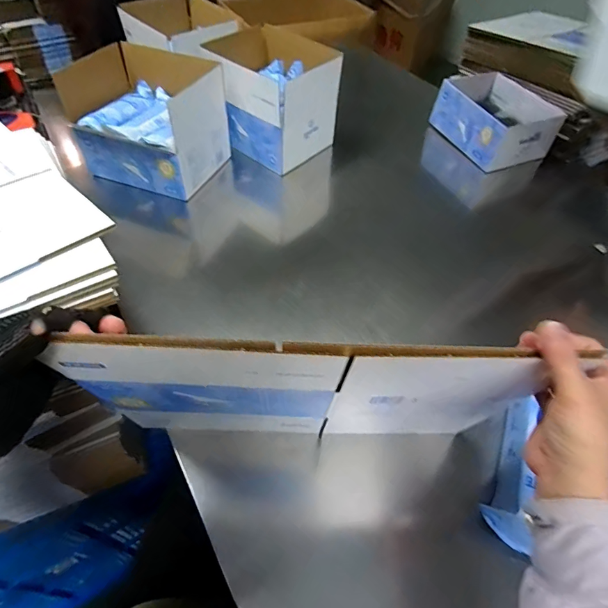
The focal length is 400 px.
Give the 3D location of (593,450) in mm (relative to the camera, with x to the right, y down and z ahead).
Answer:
(186, 94, 256)

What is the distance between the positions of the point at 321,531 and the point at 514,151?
1.018 m

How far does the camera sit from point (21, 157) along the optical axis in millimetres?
644

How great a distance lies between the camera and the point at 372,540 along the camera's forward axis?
73.0 centimetres

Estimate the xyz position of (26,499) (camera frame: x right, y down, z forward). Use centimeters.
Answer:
(-45.2, 31.8, 65.0)

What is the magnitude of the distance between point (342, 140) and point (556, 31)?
29.47 inches

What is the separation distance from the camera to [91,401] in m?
0.575

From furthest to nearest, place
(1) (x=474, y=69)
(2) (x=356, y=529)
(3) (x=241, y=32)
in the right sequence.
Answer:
(1) (x=474, y=69) > (3) (x=241, y=32) > (2) (x=356, y=529)

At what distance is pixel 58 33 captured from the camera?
1.841m

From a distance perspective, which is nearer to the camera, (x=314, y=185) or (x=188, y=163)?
(x=188, y=163)

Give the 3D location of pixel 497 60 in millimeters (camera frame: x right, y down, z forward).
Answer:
(596, -753, 1232)

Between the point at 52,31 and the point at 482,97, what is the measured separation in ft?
6.293

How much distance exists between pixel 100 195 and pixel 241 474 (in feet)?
2.472

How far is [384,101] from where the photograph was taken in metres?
1.518

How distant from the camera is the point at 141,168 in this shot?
875mm

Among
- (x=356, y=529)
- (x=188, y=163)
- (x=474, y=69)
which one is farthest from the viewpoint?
(x=474, y=69)

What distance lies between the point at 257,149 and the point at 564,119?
0.811 metres

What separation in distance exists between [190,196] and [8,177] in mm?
354

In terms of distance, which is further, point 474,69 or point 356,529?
point 474,69

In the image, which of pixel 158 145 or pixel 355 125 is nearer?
pixel 158 145

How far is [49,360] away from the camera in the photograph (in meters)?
0.313

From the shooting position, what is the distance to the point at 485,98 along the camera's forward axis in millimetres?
1224

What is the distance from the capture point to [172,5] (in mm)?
1132
